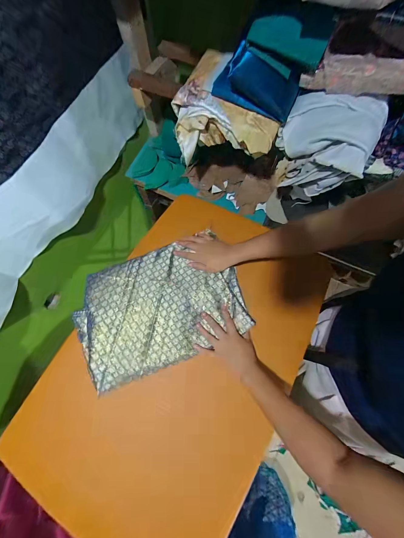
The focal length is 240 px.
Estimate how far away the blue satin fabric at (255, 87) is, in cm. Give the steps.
Endpoints: (225, 66), (296, 99)
True size ≈ 15.3 cm
Size in pixels = √((296 - 225)² + (99 - 66)²) = 78 px
Distance = focal length × true size / size in pixels = 240 × 15.3 / 78 = 47.1 cm
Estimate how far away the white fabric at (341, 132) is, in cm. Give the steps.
Endpoints: (289, 115), (378, 140)
True size ≈ 18.2 cm
Size in pixels = √((378 - 289)² + (140 - 115)²) = 92 px
Distance = focal length × true size / size in pixels = 240 × 18.2 / 92 = 47.5 cm
